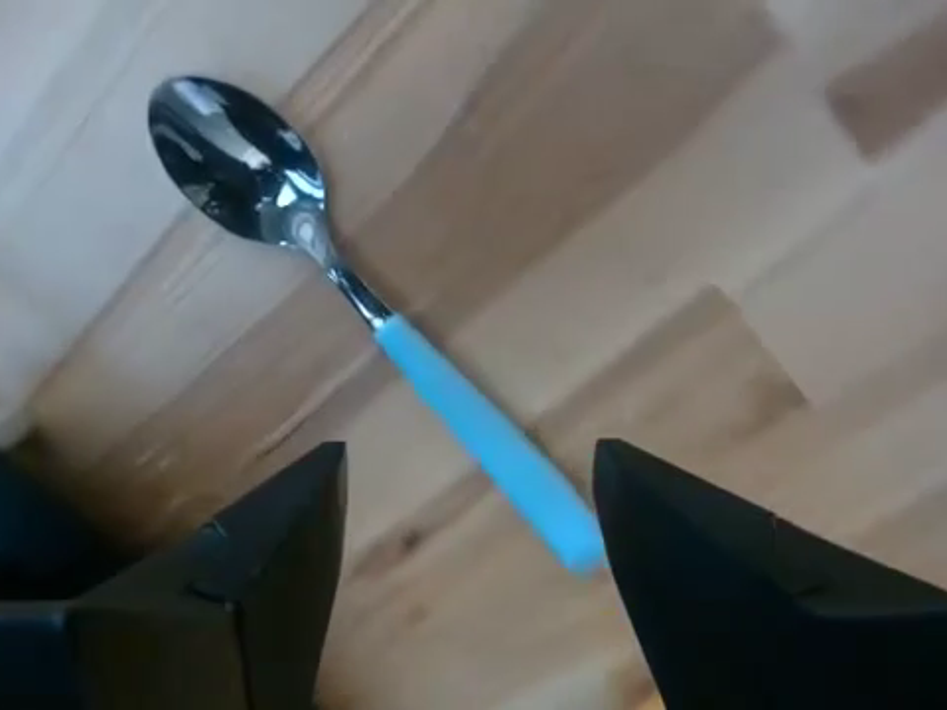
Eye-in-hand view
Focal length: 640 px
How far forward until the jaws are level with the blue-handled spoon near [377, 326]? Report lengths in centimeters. Approx. 4.7 cm.
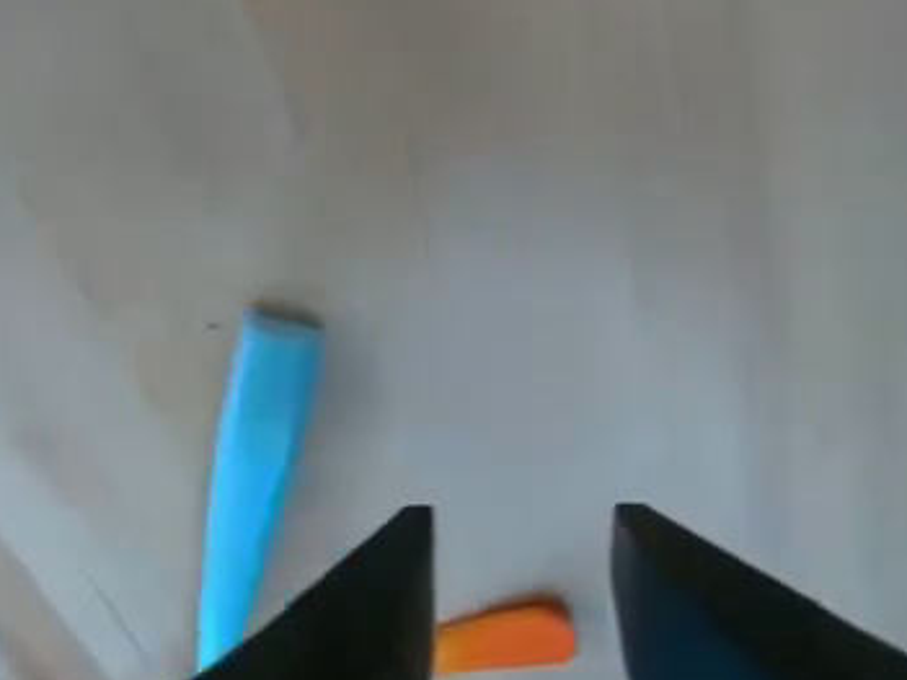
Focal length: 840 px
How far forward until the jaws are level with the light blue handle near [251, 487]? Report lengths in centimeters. Approx. 4.2 cm.
